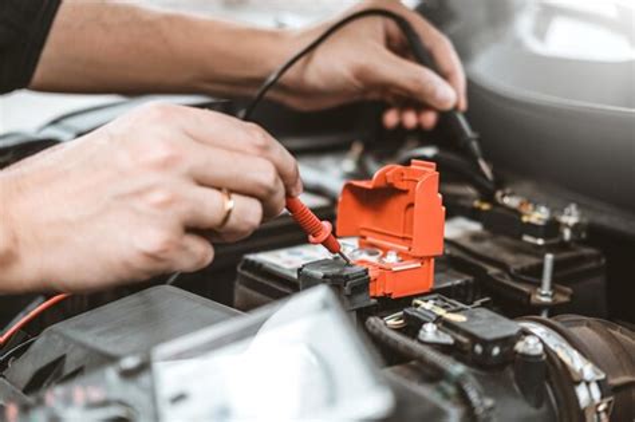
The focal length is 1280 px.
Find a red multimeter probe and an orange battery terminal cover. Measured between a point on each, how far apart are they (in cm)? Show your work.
Red multimeter probe: pixel (315, 227), depth ≈ 76.5 cm
Orange battery terminal cover: pixel (397, 225), depth ≈ 80.6 cm
Gap across the image ≈ 5.1 cm
Depth gap = 80.6 − 76.5 = 4.1 cm
Straight-line distance = √(gap across the image² + depth gap²) = √(5.1² + 4.1²) = 6.5 cm
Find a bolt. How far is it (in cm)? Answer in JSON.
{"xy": [547, 279], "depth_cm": 85.8}
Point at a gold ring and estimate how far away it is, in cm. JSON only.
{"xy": [227, 206], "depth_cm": 70.8}
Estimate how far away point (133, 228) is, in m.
0.696
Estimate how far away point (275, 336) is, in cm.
63.3
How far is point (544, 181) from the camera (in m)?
1.035
